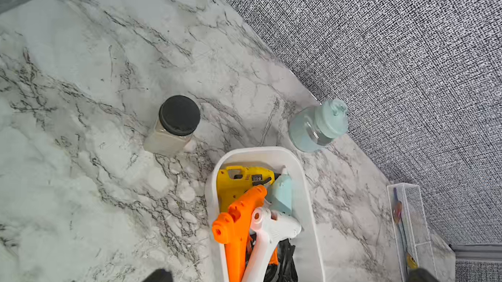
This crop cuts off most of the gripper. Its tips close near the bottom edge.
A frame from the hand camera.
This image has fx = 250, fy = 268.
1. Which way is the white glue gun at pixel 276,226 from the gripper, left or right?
left
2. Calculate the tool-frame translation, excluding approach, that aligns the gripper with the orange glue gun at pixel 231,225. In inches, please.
left: 2.5 and down: 5.2
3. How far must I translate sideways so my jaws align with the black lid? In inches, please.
left: 4.7
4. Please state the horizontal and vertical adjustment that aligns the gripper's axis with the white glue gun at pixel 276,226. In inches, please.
left: 0.5 and down: 6.6
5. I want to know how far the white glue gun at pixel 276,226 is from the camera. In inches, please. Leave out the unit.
13.5
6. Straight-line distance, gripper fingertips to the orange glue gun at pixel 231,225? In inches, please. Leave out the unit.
8.6
